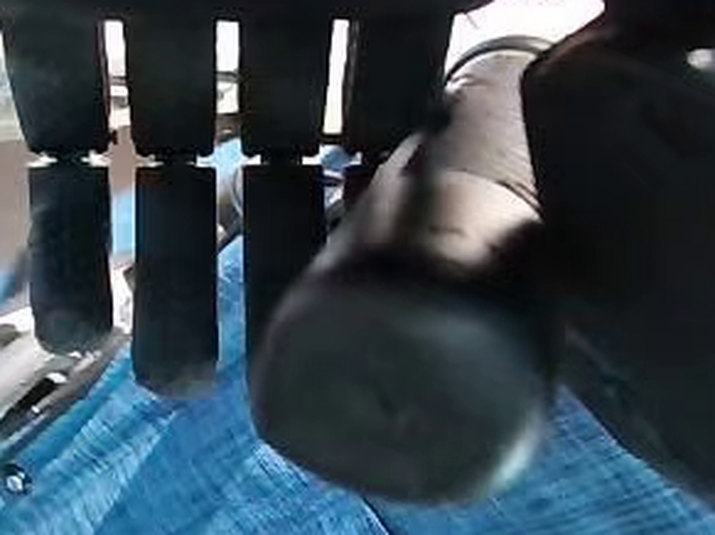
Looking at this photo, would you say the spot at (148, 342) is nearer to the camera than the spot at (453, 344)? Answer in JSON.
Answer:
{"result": false}
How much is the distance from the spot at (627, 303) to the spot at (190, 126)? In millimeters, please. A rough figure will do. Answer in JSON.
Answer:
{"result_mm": 70}
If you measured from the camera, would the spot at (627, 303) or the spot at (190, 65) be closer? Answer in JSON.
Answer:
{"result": "spot at (627, 303)"}
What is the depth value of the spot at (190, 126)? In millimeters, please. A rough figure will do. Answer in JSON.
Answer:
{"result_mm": 116}
